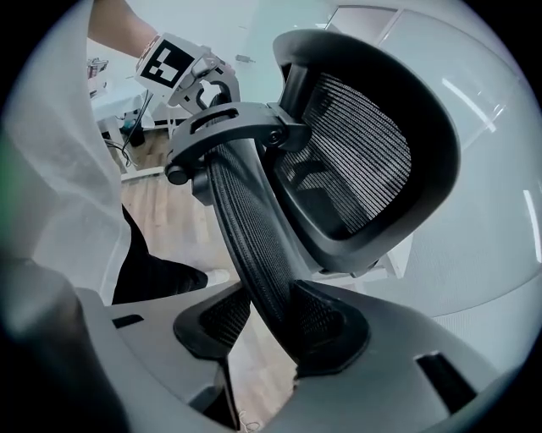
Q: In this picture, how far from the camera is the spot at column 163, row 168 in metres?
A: 0.894 metres
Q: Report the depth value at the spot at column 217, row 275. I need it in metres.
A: 0.719 metres
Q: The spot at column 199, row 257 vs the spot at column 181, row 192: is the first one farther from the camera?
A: nope
